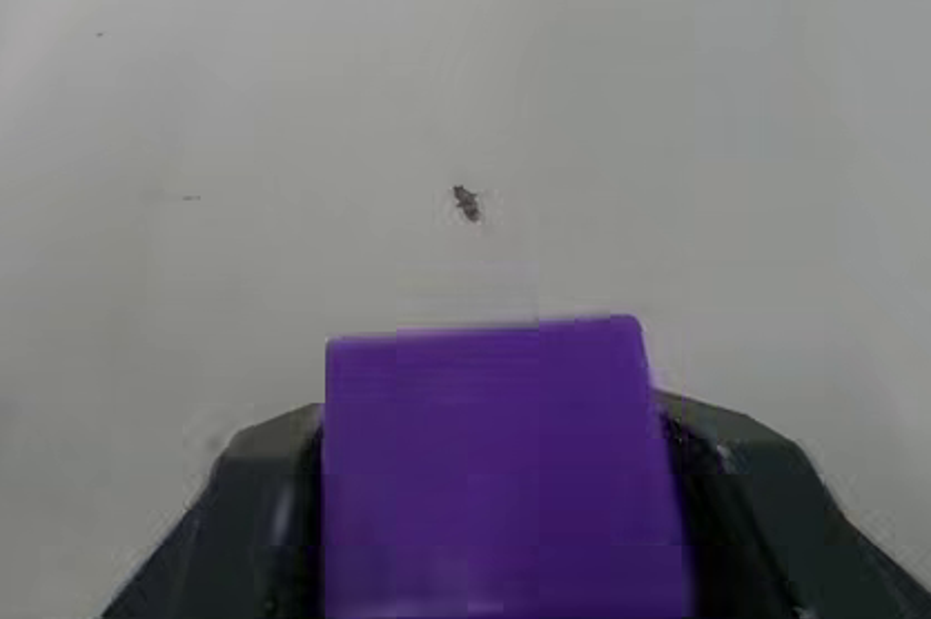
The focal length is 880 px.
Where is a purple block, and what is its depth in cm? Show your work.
Position in the image: (502, 533)
Edges: (323, 524), (675, 501)
Span in pixels = sqrt((675 - 323)**2 + (524 - 501)**2) = 353 px
Real span ~ 2.9 cm
Distance = focal length * real span / span in pixels = 880 * 2.9 / 353 = 7.2 cm
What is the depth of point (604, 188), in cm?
12.3
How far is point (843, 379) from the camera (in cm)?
10.4
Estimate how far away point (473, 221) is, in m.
0.12
